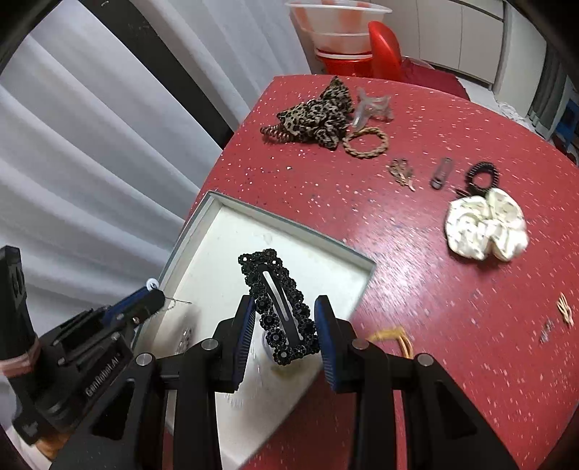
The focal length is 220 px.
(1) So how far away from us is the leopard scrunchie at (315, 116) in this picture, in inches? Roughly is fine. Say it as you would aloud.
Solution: ten inches
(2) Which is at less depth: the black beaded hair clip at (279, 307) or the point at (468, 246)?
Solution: the black beaded hair clip at (279, 307)
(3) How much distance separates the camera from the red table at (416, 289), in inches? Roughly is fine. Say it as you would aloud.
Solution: seven inches
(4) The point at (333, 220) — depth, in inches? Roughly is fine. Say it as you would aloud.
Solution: nine inches
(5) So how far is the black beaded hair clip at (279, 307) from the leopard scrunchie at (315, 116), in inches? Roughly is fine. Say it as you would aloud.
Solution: nine inches
